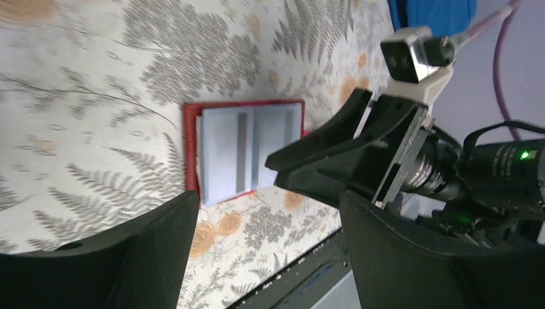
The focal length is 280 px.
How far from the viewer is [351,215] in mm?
125

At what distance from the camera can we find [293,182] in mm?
223

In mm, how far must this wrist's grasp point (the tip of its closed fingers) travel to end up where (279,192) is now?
211

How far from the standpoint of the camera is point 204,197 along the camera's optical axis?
0.266 metres

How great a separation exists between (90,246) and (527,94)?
814 mm

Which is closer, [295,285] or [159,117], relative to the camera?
[159,117]

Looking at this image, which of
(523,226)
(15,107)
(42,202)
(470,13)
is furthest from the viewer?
(470,13)

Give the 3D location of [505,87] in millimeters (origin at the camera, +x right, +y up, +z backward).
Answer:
(525, 159, -619)

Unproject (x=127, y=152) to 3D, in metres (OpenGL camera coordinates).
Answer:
(-0.117, 0.004, -0.220)

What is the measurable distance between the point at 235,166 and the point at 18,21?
187 mm

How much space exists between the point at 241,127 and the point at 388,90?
0.144 meters

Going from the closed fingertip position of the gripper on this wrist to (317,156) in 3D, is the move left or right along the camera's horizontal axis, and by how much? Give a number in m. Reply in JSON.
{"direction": "right", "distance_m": 0.038}

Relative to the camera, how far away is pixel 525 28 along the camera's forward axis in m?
0.570

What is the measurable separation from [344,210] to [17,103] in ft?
0.673

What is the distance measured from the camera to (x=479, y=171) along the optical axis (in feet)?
0.750

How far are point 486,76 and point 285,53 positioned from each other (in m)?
0.590

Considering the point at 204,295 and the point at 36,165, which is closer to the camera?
the point at 36,165

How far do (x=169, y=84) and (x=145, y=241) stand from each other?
0.174 m

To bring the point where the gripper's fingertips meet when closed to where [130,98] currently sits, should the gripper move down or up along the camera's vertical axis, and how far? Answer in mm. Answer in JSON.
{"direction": "up", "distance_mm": 64}

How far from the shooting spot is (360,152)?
0.223 metres

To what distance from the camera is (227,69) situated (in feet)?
0.862

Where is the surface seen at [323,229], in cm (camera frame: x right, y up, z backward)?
(8.2, -11.9, -45.8)

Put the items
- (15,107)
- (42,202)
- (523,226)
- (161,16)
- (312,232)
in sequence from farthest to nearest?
(312,232) → (523,226) → (161,16) → (42,202) → (15,107)

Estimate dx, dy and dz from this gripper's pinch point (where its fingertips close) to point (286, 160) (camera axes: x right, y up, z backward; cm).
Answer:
(1.4, 1.6, -10.6)

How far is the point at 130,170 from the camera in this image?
22.4 cm

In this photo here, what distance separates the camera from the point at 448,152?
252mm

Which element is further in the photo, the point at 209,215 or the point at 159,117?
the point at 209,215
